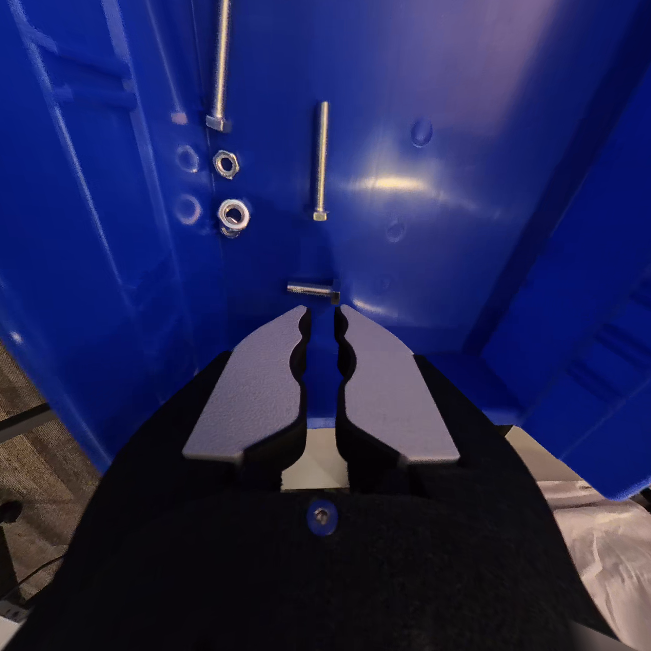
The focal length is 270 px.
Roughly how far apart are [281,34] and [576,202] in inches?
6.25

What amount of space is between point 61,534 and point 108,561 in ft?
9.504

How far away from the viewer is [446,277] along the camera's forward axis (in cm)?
16.5

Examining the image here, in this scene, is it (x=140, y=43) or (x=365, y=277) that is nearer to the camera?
(x=140, y=43)

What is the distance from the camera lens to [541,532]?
0.052m

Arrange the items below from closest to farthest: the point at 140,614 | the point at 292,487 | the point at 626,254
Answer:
the point at 140,614 → the point at 626,254 → the point at 292,487

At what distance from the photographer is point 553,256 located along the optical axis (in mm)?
154

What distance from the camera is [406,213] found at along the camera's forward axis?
0.461 feet

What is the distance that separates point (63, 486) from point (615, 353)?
92.08 inches

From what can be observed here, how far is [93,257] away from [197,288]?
2.15 inches

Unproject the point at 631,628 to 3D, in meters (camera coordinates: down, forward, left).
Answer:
(0.330, 0.297, -0.333)

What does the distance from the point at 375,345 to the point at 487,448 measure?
46mm

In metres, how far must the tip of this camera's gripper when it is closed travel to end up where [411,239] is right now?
0.062

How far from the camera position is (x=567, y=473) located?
0.351 m

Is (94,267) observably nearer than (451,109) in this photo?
Yes

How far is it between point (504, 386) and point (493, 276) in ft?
0.251

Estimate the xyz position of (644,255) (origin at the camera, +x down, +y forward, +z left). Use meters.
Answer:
(-0.030, 0.118, -0.137)

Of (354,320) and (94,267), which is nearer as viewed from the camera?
(94,267)

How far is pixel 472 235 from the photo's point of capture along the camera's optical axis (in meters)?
0.151

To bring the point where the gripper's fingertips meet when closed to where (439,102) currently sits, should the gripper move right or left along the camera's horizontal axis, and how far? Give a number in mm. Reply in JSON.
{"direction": "right", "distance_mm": 49}

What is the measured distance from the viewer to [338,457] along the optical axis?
270mm

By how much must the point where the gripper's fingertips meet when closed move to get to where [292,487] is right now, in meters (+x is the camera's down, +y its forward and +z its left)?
(0.186, 0.155, 0.036)

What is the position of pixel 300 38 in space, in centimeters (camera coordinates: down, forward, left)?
(-10.5, 10.0, 0.9)

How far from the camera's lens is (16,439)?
1.298 meters

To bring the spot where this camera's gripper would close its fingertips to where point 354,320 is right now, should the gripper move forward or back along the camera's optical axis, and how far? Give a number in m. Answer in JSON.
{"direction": "back", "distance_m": 0.031}

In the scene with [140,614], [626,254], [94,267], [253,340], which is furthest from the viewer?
[626,254]

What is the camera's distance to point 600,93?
11.9 cm
